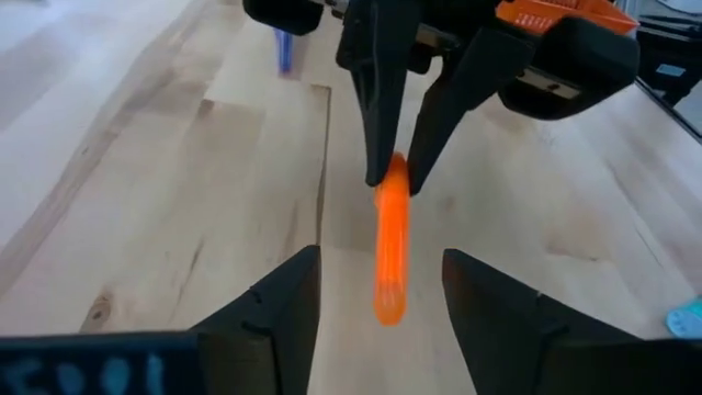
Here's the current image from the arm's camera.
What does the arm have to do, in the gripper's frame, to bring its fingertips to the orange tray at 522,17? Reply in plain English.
Roughly 17.9 centimeters right, 11.5 centimeters up and 35.0 centimeters forward.
